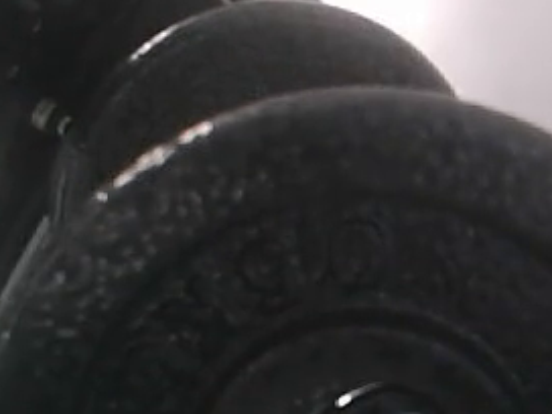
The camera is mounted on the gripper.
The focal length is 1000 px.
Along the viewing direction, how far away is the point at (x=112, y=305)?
approx. 9.5 cm
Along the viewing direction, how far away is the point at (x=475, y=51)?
approx. 36.9 cm
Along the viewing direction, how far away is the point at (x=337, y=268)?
approx. 9.6 cm
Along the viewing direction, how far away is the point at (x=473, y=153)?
approx. 9.4 cm
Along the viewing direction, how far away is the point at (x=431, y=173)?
approx. 9.4 cm
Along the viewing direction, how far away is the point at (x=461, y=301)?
approx. 9.6 cm
